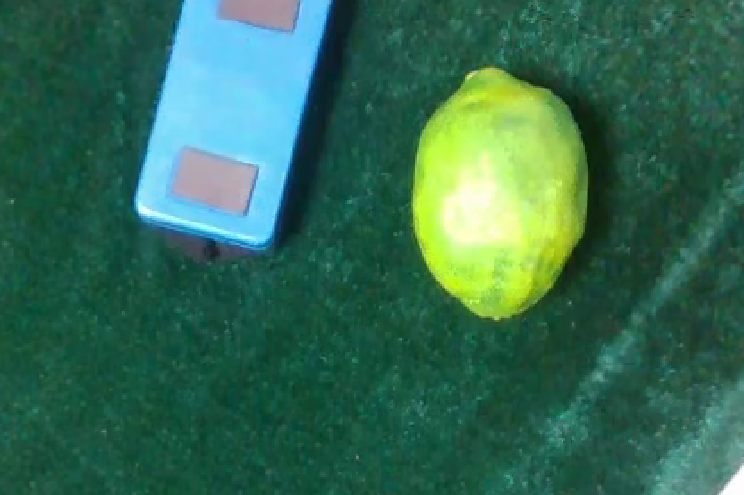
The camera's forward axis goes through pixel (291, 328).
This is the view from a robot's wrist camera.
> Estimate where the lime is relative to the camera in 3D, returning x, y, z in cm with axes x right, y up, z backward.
(7.3, 5.8, -37.7)
